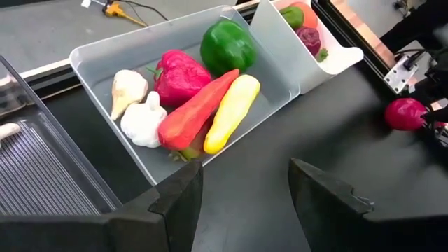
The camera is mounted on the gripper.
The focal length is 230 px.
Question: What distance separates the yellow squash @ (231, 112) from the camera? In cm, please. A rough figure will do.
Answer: Approximately 28 cm

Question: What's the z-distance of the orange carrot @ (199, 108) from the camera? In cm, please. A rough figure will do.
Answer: Approximately 27 cm

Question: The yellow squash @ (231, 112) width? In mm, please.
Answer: Approximately 34 mm

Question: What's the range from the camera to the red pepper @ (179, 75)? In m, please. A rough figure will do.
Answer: Approximately 0.28 m

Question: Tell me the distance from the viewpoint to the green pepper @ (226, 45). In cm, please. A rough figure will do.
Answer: Approximately 33 cm

